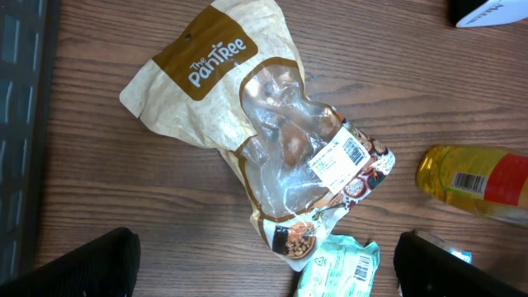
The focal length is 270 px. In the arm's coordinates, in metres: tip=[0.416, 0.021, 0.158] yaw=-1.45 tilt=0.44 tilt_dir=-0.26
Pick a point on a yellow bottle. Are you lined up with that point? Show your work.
Yellow bottle: at (473, 176)
Where the gripper would land: (233, 175)
Gap right in the picture ~ 0.201 m
Gap up in the picture ~ 0.006 m
Picture right, in the arm's axes = (cos(yaw), sin(yaw)) = (cos(-1.45), sin(-1.45)) = (0.121, -0.993)
Picture up, in the arm's axes = (-sin(yaw), cos(yaw)) = (0.993, 0.121)
Move = gap right * picture right + gap up * picture up = 0.201 * (0.121, -0.993) + 0.006 * (0.993, 0.121) = (0.030, -0.199) m
Target = tip + move = (0.416, 0.021) + (0.030, -0.199) = (0.446, -0.178) m
Length of the move = sqrt(0.030**2 + (-0.199)**2) = 0.201 m
Lined up (within 0.02 m)? 0.201 >= 0.02, so no
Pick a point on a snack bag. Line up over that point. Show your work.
Snack bag: at (215, 95)
Where the gripper would land: (233, 175)
Gap right in the picture ~ -0.017 m
Gap up in the picture ~ 0.068 m
Picture right, in the arm's axes = (cos(yaw), sin(yaw)) = (cos(-1.45), sin(-1.45)) = (0.121, -0.993)
Picture up, in the arm's axes = (-sin(yaw), cos(yaw)) = (0.993, 0.121)
Move = gap right * picture right + gap up * picture up = -0.017 * (0.121, -0.993) + 0.068 * (0.993, 0.121) = (0.065, 0.025) m
Target = tip + move = (0.416, 0.021) + (0.065, 0.025) = (0.481, 0.046) m
Length of the move = sqrt(0.065**2 + 0.025**2) = 0.070 m
Lined up already (within 0.02 m)? 0.070 >= 0.02, so no
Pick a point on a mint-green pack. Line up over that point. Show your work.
Mint-green pack: at (340, 269)
Where the gripper would land: (233, 175)
Gap right in the picture ~ 0.102 m
Gap up in the picture ~ -0.090 m
Picture right, in the arm's axes = (cos(yaw), sin(yaw)) = (cos(-1.45), sin(-1.45)) = (0.121, -0.993)
Picture up, in the arm's axes = (-sin(yaw), cos(yaw)) = (0.993, 0.121)
Move = gap right * picture right + gap up * picture up = 0.102 * (0.121, -0.993) + (-0.090) * (0.993, 0.121) = (-0.077, -0.112) m
Target = tip + move = (0.416, 0.021) + (-0.077, -0.112) = (0.339, -0.091) m
Length of the move = sqrt((-0.077)**2 + (-0.112)**2) = 0.136 m
Lined up already (within 0.02 m)? 0.136 >= 0.02, so no
